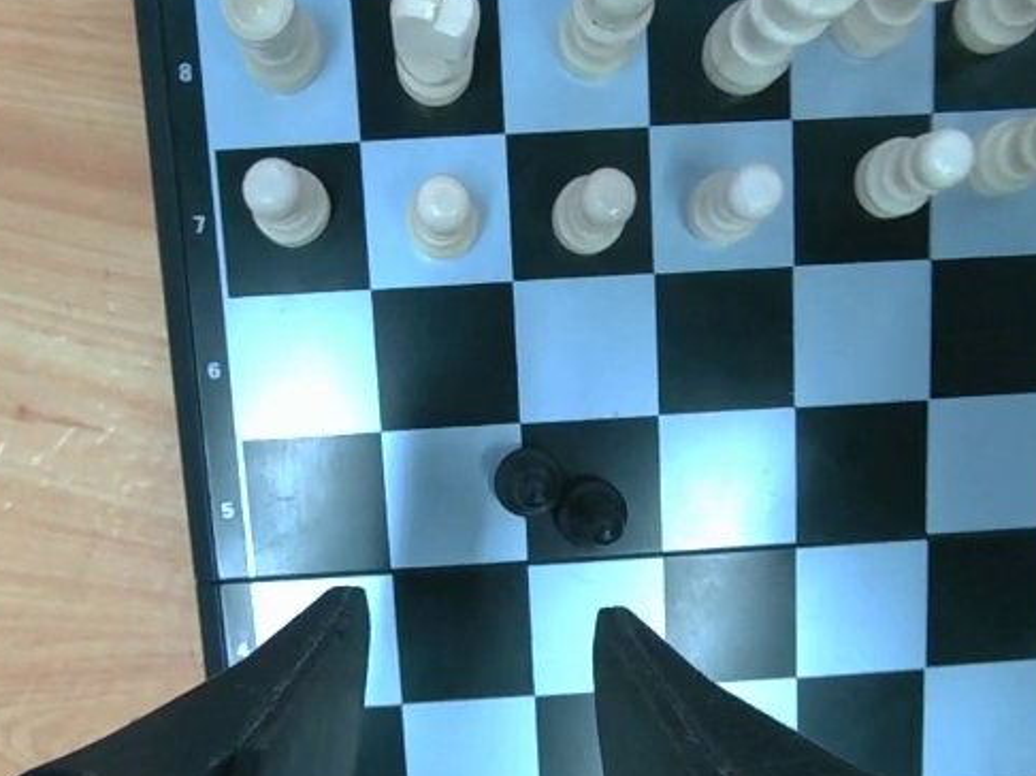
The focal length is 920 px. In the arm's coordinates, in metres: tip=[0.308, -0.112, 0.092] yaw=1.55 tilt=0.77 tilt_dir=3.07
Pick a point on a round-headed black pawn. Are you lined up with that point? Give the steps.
Round-headed black pawn: at (593, 508)
Spot straight below the gripper: (466, 557)
Error right in the image ≈ 0.028 m
Error up in the image ≈ 0.013 m
Image right, in the arm's axes = (cos(yaw), sin(yaw)) = (cos(1.55), sin(1.55)) = (0.021, 1.000)
Image up, in the arm's axes = (-sin(yaw), cos(yaw)) = (-1.000, 0.021)
Move = error right * image right + error up * image up = 0.028 * (0.021, 1.000) + 0.013 * (-1.000, 0.021) = (-0.012, 0.028) m
Goal = tip + move = (0.308, -0.112) + (-0.012, 0.028) = (0.296, -0.084) m
Distance to move = sqrt((-0.012)^2 + 0.028^2) = 0.030 m
Lined up (within 0.02 m)? 0.030 >= 0.02, so no
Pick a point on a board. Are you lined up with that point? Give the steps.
Board: at (970, 427)
Spot straight below the gripper: (466, 557)
Error right in the image ≈ 0.116 m
Error up in the image ≈ 0.033 m
Image right, in the arm's axes = (cos(yaw), sin(yaw)) = (cos(1.55), sin(1.55)) = (0.021, 1.000)
Image up, in the arm's axes = (-sin(yaw), cos(yaw)) = (-1.000, 0.021)
Move = error right * image right + error up * image up = 0.116 * (0.021, 1.000) + 0.033 * (-1.000, 0.021) = (-0.031, 0.117) m
Goal = tip + move = (0.308, -0.112) + (-0.031, 0.117) = (0.277, 0.005) m
Distance to move = sqrt((-0.031)^2 + 0.117^2) = 0.121 m
Lined up (within 0.02 m)? 0.121 >= 0.02, so no
